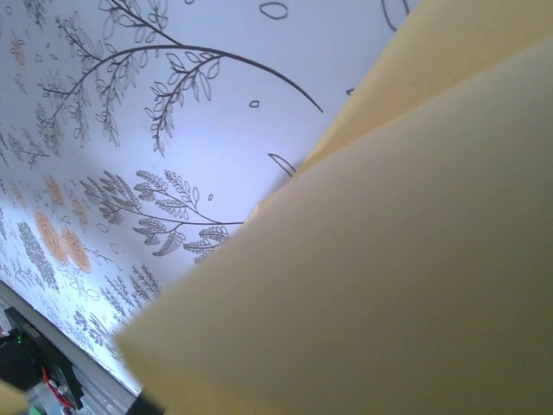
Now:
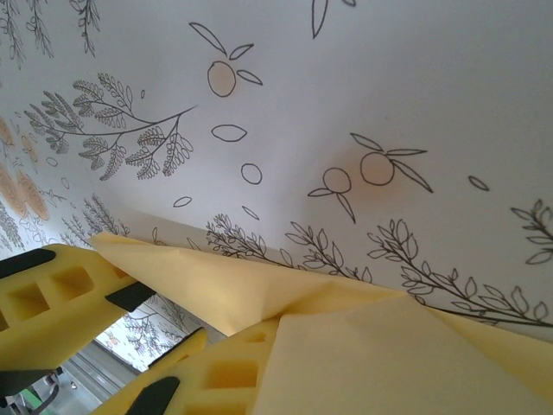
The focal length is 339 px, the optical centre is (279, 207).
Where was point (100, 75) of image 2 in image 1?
[167, 172]
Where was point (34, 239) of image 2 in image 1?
[72, 285]
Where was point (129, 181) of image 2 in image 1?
[184, 263]
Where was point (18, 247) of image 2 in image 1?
[52, 289]
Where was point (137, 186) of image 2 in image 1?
[193, 268]
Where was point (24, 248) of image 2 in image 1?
[59, 291]
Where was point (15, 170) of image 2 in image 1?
[61, 225]
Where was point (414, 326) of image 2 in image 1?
out of view
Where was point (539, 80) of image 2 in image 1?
out of view
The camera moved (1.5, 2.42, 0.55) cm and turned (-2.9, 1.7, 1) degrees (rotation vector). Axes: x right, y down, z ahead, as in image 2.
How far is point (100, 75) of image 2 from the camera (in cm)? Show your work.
In image 1: (167, 172)
Lens distortion: small
With the camera's turn undone = (167, 172) rotated by (2.9, -1.7, -1) degrees = (154, 156)
Parallax in y = 156 − 75 = 81 px
Pixels from centre = 156 − 207 = -51 px
Depth = (focal length × move down − pixels from centre × move ahead) ÷ parallax = (339 × 2.42 − (-51) × 0.55) ÷ 81 = (820.38 − (-28.05)) ÷ 81 = 848.43 ÷ 81 = 10.5 cm
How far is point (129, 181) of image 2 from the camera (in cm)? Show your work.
In image 1: (184, 263)
Lens distortion: small
With the camera's turn undone = (184, 263) rotated by (2.9, -1.7, -1) degrees = (175, 248)
Parallax in y = 248 − 181 = 67 px
Pixels from centre = 248 − 207 = 41 px
Depth = (focal length × move down − pixels from centre × move ahead) ÷ parallax = (339 × 2.42 − 41 × 0.55) ÷ 67 = (820.38 − 22.55) ÷ 67 = 797.83 ÷ 67 = 11.9 cm
